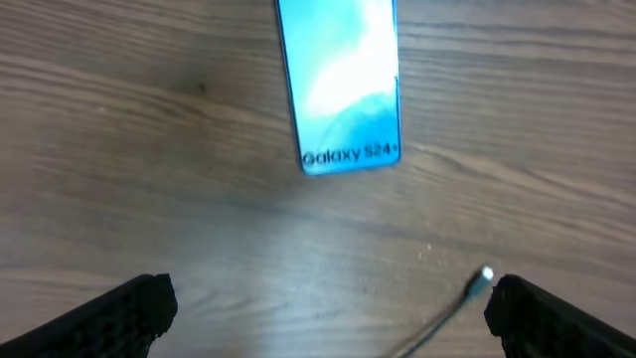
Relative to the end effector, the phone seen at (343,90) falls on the right.
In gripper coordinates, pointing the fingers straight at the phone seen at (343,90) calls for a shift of 0.017 meters to the right and 0.029 meters up.
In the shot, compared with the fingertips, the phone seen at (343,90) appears higher.
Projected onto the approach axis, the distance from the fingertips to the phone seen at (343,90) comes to 0.154 meters.
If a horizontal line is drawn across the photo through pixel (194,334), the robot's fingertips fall above it.
